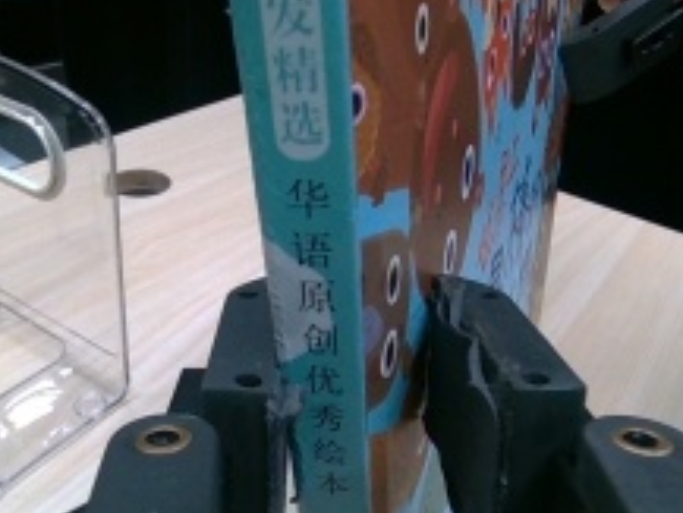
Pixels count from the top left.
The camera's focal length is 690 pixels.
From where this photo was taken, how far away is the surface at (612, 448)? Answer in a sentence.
The surface at (612, 448) has a depth from the camera of 0.068m.
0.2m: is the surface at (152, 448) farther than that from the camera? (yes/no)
no
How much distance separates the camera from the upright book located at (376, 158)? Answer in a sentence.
The depth of the upright book located at (376, 158) is 0.074m.
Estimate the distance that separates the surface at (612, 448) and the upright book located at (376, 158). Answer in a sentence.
Measured in 3D, the distance from the surface at (612, 448) to the upright book located at (376, 158) is 0.038m.
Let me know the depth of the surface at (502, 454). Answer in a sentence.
From the lens, the surface at (502, 454) is about 0.076m away.
